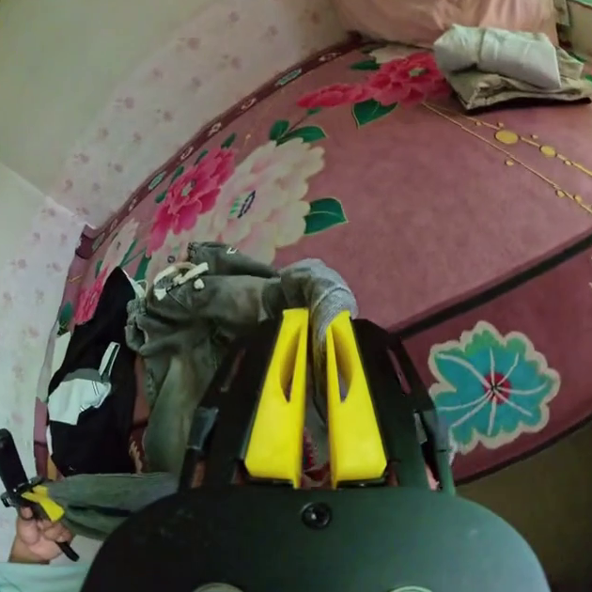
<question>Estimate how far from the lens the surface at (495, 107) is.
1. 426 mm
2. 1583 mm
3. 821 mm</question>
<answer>1</answer>
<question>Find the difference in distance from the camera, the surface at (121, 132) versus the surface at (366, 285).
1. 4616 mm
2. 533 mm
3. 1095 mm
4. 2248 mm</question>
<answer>3</answer>
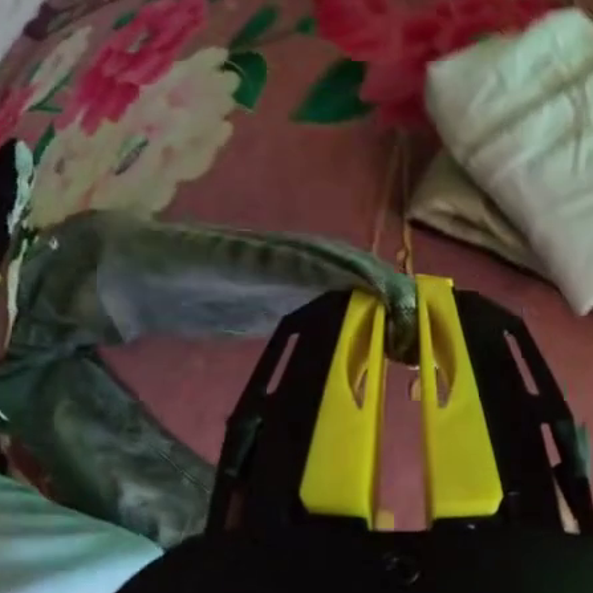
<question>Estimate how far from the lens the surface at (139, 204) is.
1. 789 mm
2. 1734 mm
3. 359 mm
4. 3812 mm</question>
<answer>1</answer>
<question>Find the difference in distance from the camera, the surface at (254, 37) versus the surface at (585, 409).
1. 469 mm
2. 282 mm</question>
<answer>1</answer>
